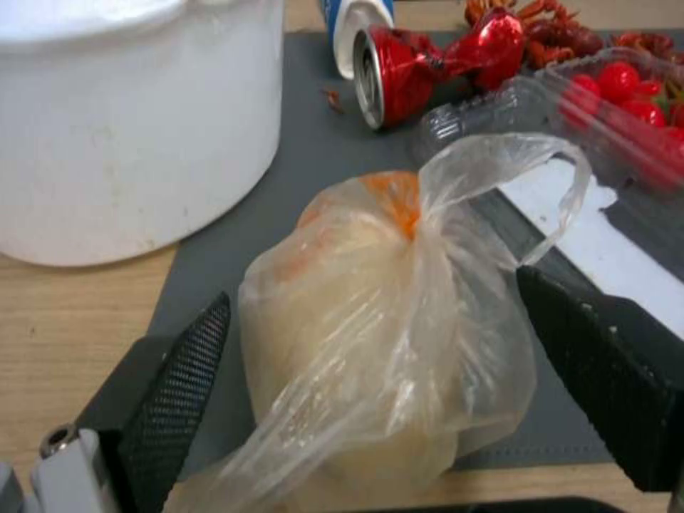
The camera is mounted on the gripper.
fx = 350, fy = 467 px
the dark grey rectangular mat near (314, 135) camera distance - 10.6 in
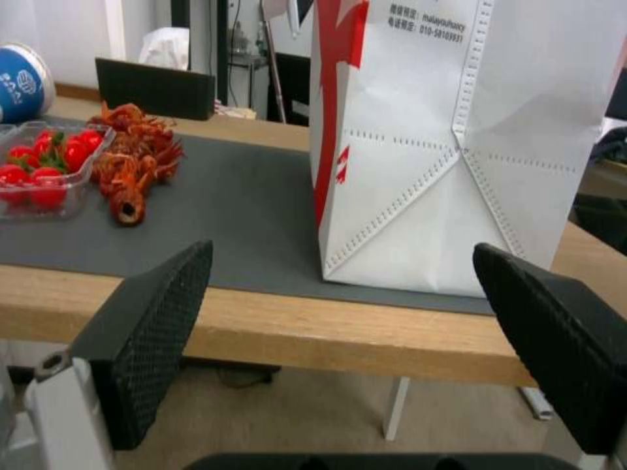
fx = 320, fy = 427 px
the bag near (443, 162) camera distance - 9.5 in
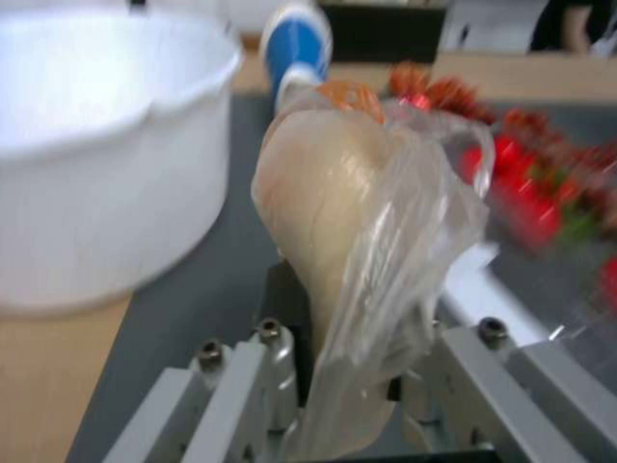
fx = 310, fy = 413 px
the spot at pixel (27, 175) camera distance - 5.7 in
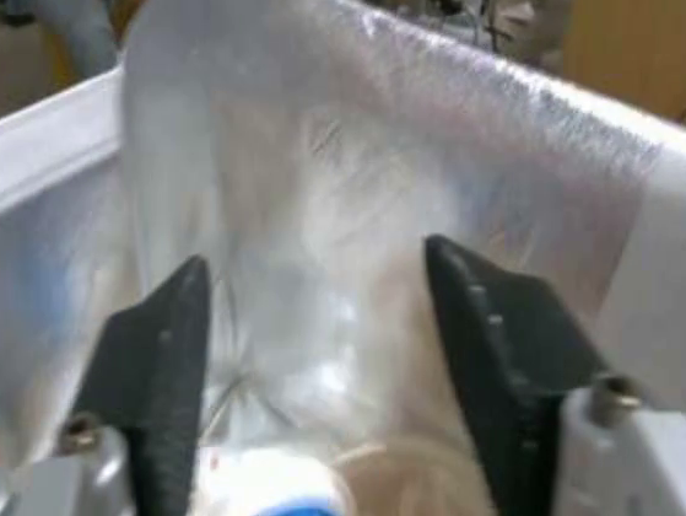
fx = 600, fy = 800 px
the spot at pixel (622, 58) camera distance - 60.0 in
